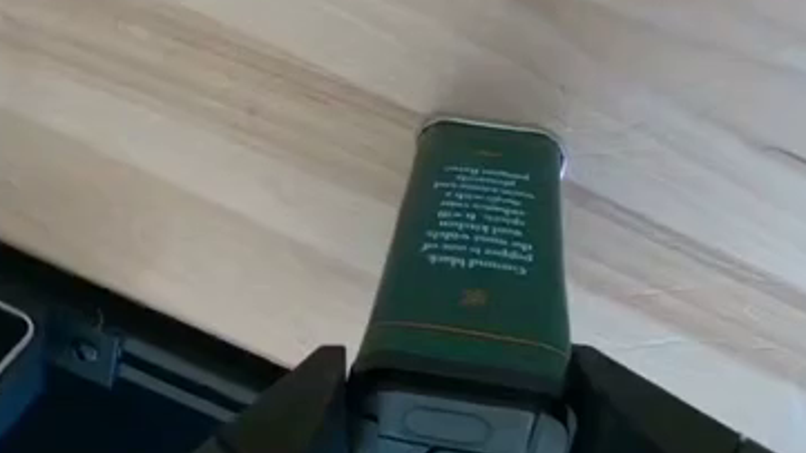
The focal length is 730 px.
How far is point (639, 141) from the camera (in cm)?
15.3
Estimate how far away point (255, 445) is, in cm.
7.3
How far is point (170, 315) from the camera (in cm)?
21.6
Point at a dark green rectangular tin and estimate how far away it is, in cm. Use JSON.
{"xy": [463, 362], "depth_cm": 9.5}
